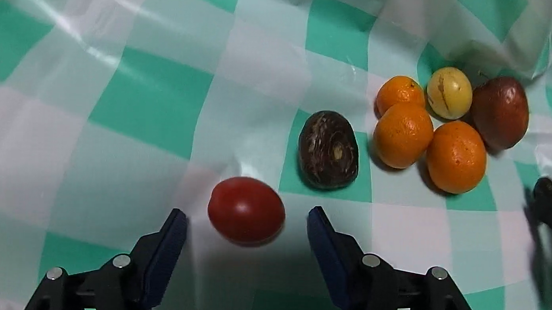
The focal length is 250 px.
**If a horizontal line sweeps up the photo from its bottom edge, which would it touch first, the dark wrinkled fruit at <328, 149> or the red tomato at <245, 209>?**
The red tomato.

**Split the photo with one vertical cut so the small yellow fruit at <449, 92> and the red tomato at <245, 209> land in different parts: is the small yellow fruit at <449, 92> in the left or right part?**
Right.

**If y coordinates were measured upward from the bottom edge of the photo, which of the small yellow fruit at <449, 92> or the dark wrinkled fruit at <328, 149> would have the smaller y?**
The dark wrinkled fruit.

**In a photo editor, should I drag the small yellow fruit at <449, 92> left or right to bring it horizontally closer to the red tomato at <245, 209>?**
Left.

